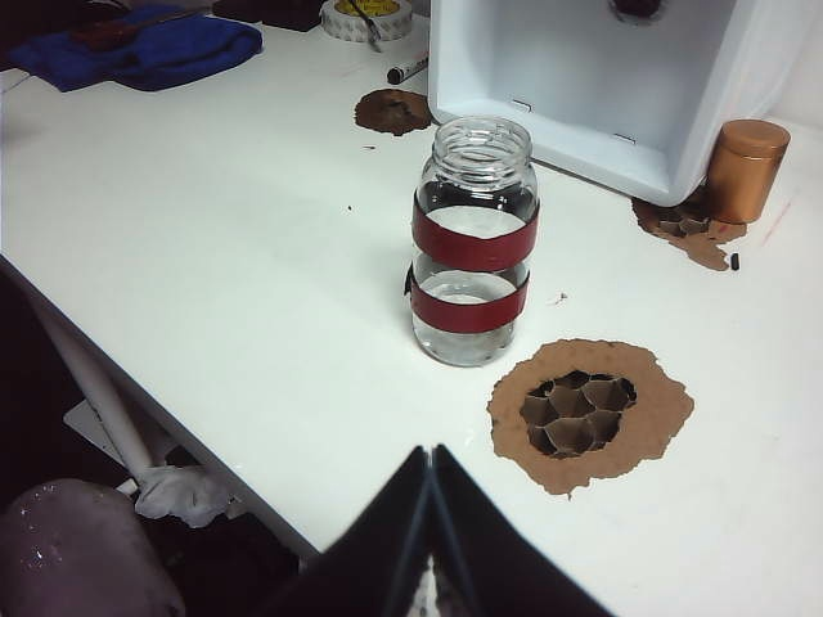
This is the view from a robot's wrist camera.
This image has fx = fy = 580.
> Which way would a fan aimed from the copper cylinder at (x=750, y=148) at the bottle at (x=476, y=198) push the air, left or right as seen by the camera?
left
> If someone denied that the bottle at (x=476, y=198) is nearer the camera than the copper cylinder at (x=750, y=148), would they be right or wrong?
wrong
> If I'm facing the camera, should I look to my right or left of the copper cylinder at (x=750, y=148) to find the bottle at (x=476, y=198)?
right
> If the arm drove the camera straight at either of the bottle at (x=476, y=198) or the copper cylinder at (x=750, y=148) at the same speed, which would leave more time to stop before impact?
the copper cylinder
